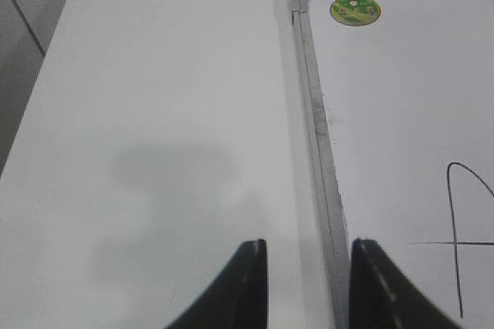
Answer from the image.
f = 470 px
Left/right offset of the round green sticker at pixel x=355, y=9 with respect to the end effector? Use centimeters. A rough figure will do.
right by 6

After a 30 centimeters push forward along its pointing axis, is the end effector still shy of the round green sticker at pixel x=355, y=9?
Yep

